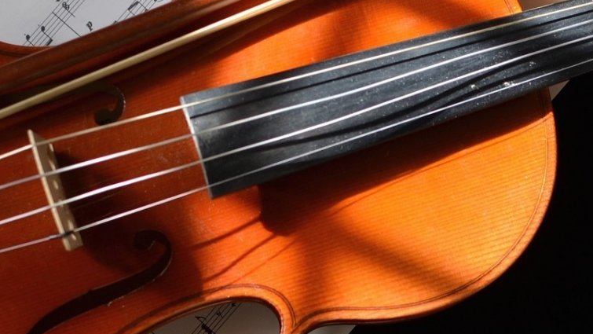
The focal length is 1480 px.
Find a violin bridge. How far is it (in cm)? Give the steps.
Location: (55, 192)
Edges: (30, 128), (75, 249)
Size in the image = sqrt((75 - 30)**2 + (249 - 128)**2) = 129 px
Actual size ~ 4.4 cm
Distance = focal length * actual size / size in the image = 1480 * 4.4 / 129 = 50.5 cm
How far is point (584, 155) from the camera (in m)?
0.61
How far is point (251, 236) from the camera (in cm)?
52.6
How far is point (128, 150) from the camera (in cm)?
51.9
